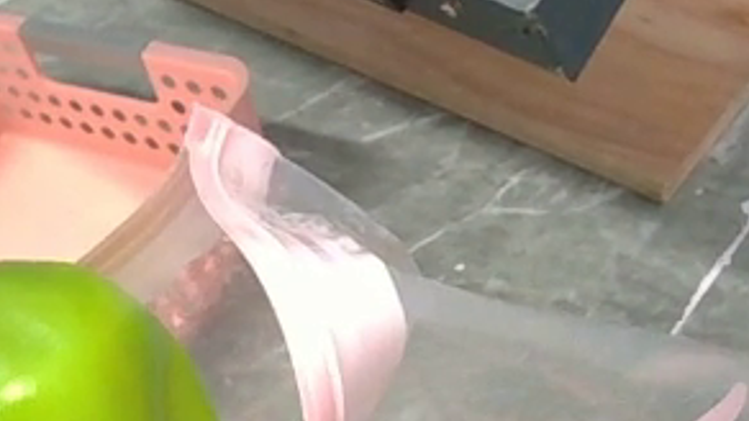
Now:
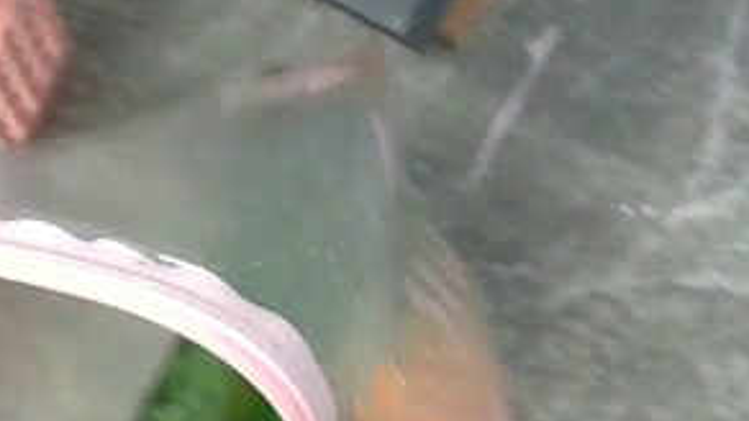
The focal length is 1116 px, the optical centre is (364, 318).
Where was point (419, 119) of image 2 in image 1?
[618, 272]
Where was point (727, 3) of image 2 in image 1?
out of view
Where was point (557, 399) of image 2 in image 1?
out of view
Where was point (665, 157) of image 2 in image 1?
out of view
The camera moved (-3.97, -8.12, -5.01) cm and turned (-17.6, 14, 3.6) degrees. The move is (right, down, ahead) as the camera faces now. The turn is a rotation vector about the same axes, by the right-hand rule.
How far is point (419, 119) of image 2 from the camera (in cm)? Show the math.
Match in image 1: (618, 272)
Lens distortion: small
Without the rotation = (618, 272) rotated by (17.6, -14, -3.6) degrees = (332, -91)
Disparity in y = -91 - 119 = -210 px
Pixels from centre = -91 - 318 = -409 px
Depth = (focal length * move down - pixels from centre * move ahead) / disparity = (1116 * (-8.12) - (-409) * (-5.01)) / (-210) = (-9061.92 - 2049.09) / (-210) = -11111.01 / (-210) = 52.9 cm
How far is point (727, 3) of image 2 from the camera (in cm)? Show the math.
Match in image 1: out of view, so can't triangulate
Depth ~ 54.4 cm
